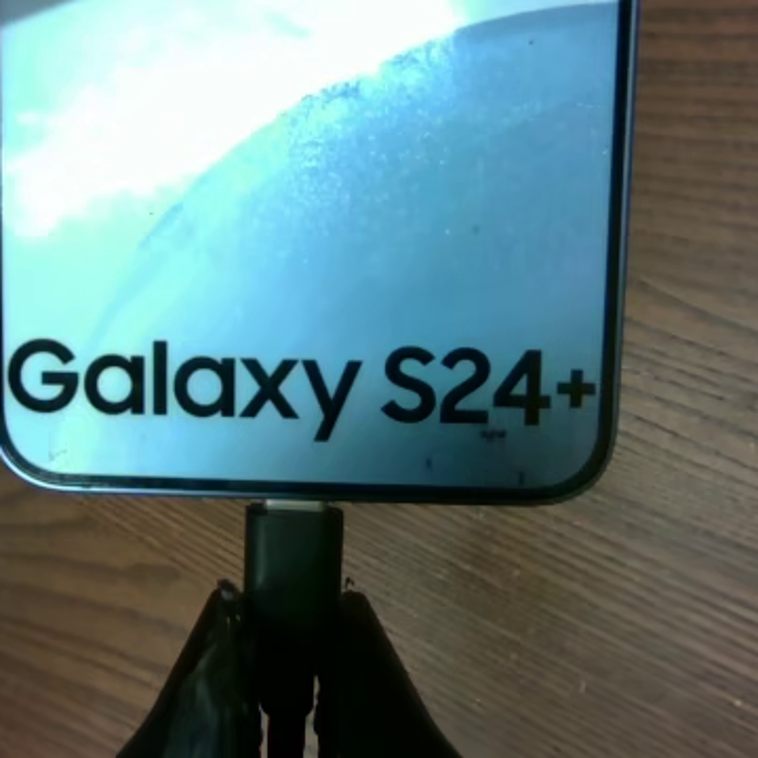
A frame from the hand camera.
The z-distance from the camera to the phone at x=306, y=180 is 2.9 inches.
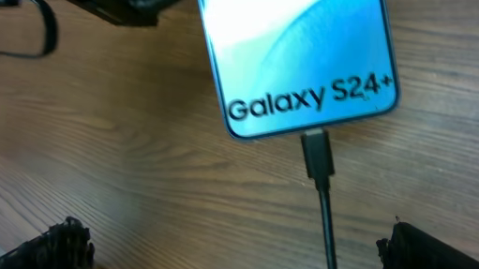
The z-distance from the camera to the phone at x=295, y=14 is 4.9 inches.
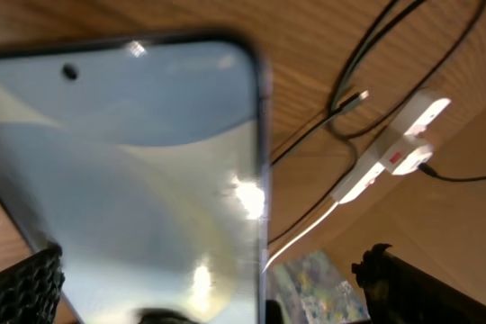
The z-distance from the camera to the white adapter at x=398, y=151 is 15.2 inches.
